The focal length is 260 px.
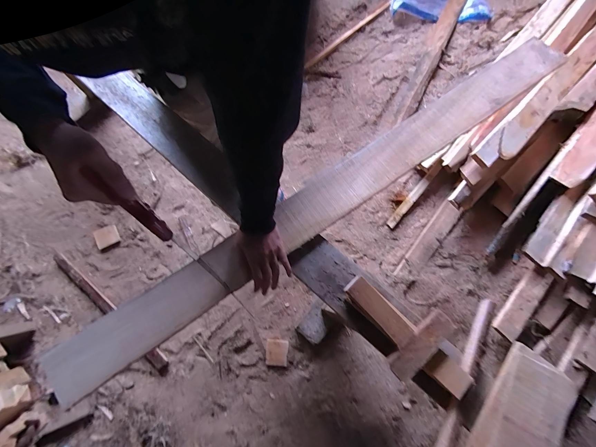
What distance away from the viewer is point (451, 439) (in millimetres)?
466

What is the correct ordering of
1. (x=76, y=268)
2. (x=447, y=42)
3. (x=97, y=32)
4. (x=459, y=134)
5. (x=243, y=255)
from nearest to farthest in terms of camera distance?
(x=97, y=32), (x=243, y=255), (x=459, y=134), (x=76, y=268), (x=447, y=42)

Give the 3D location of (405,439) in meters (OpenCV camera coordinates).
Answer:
(0.441, 0.885, 1.076)

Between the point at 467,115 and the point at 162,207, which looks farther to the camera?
the point at 162,207

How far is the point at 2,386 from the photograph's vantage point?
0.72 metres

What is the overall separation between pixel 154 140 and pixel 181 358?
0.99 m

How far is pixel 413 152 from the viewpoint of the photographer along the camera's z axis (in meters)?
0.65

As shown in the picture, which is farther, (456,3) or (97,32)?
(456,3)

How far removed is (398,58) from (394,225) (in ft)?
3.60

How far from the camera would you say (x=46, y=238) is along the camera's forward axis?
50.86 inches

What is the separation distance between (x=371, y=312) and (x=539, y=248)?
46.19 inches

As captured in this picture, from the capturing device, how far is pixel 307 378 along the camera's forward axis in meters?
1.17

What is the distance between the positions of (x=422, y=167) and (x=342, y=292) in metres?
1.03

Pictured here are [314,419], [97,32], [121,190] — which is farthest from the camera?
[314,419]

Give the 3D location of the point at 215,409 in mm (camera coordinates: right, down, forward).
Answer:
(-358, 804, 1137)

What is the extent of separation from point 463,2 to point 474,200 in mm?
1431

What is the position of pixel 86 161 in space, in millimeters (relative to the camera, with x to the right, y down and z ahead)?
(-251, -73, 312)

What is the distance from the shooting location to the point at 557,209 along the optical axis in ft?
4.04

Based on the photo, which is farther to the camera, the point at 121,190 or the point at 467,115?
the point at 467,115

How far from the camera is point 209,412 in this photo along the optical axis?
113.2 centimetres

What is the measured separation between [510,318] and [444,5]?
1970mm

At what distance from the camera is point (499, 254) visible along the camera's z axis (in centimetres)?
140.3

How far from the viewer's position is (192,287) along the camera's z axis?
0.55 metres
